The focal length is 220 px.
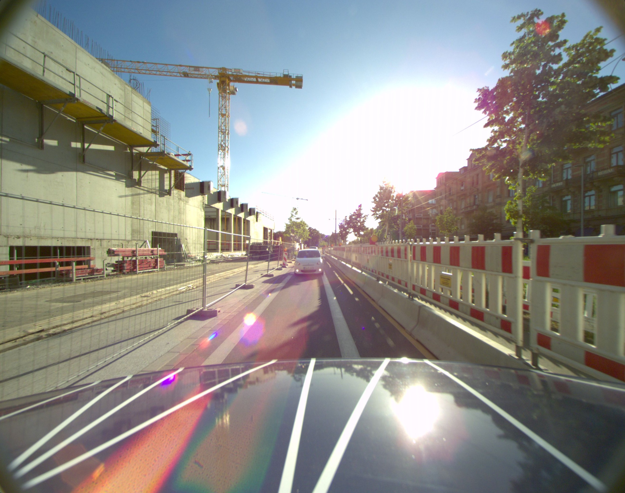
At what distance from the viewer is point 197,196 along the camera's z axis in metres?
20.0

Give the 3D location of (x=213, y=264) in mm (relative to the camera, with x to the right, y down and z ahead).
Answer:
(-8279, 1331, 18164)

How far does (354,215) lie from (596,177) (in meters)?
24.8

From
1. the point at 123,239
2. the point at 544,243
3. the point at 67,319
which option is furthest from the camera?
the point at 544,243

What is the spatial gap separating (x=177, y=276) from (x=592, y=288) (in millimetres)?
12764

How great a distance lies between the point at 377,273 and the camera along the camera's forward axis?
6.27 m

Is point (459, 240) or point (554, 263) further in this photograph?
point (459, 240)

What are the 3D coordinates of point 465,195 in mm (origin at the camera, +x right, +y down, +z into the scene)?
(30230, -10625, 43684)

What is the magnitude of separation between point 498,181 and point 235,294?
28.5 ft

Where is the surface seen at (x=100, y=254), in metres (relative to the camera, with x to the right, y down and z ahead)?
(-11.45, 0.31, 11.81)

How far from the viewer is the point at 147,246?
47.9 ft

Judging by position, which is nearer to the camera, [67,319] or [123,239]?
[67,319]

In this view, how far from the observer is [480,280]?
7.53 feet

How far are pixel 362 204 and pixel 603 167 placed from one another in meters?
24.8

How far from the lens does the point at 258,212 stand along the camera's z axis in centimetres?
3862

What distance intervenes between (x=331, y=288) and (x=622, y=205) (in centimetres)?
3224

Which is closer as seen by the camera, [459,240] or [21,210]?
[21,210]

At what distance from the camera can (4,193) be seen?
27.5 ft

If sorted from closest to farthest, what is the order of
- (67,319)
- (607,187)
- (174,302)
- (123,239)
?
(67,319) < (174,302) < (123,239) < (607,187)

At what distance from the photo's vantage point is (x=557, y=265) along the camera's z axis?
12721mm

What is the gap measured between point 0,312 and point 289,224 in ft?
104

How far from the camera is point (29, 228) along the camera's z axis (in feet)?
29.7

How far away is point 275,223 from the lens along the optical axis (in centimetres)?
5234
